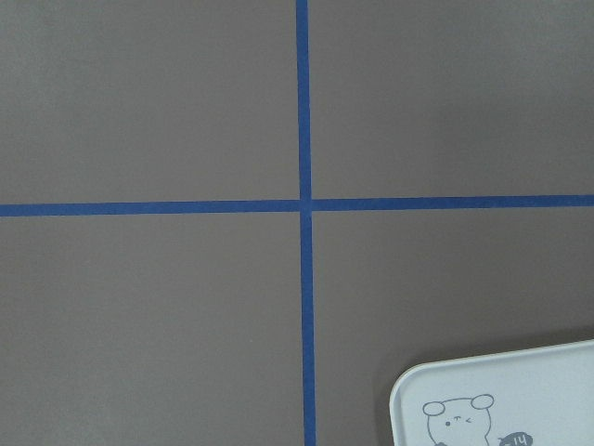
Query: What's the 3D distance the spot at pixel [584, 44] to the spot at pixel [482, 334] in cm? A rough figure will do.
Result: 26
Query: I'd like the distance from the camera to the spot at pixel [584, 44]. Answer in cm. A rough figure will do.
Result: 37
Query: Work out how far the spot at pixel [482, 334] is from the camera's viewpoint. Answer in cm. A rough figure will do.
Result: 36
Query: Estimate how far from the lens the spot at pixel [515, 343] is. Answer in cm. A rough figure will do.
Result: 36
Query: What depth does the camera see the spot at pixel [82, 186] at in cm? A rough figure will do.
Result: 36
